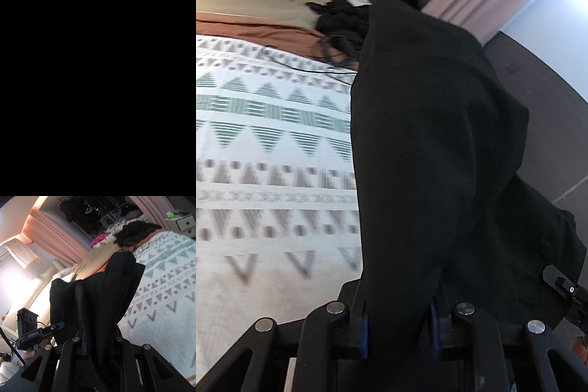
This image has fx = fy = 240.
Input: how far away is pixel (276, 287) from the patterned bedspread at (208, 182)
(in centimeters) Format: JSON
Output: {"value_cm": 18.3}
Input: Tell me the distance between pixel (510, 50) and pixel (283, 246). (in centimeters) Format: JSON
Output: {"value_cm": 213.0}
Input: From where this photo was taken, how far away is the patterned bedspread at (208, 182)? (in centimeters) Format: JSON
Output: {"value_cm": 27.0}
